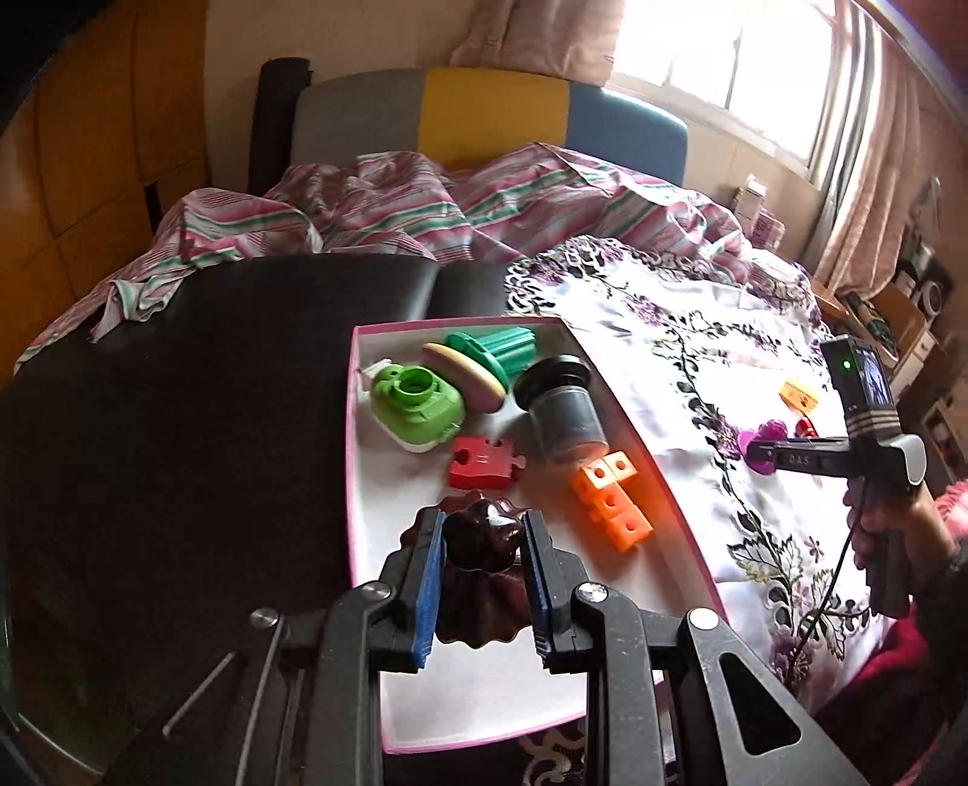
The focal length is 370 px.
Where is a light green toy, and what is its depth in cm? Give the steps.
Position in the image: (418, 407)
Edge pixels: (376, 420), (447, 382)
Size in the image = √((447 − 376)² + (420 − 382)²) = 81 px
Physical size ≈ 5.3 cm
Distance = focal length × physical size ÷ size in the image = 370 × 5.3 ÷ 81 = 24.2 cm
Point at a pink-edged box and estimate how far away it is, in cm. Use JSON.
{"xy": [489, 694], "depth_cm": 15.1}
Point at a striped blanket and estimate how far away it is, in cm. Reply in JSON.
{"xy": [536, 198], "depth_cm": 62.9}
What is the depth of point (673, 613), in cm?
18.3
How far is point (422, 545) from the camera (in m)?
0.097
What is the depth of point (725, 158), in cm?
89.3
